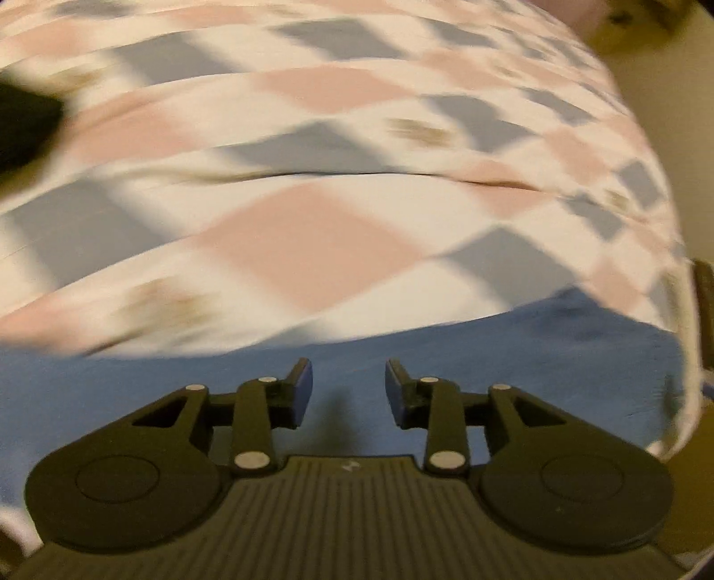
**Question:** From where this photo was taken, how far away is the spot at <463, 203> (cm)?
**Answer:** 35.3 cm.

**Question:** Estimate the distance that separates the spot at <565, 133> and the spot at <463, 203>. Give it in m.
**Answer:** 0.355 m.

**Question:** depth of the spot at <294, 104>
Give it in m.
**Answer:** 0.341 m.

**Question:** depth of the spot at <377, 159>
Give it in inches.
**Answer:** 13.3 in.

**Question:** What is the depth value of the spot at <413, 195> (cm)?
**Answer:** 33.1 cm.

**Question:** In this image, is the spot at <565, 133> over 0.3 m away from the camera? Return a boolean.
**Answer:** True

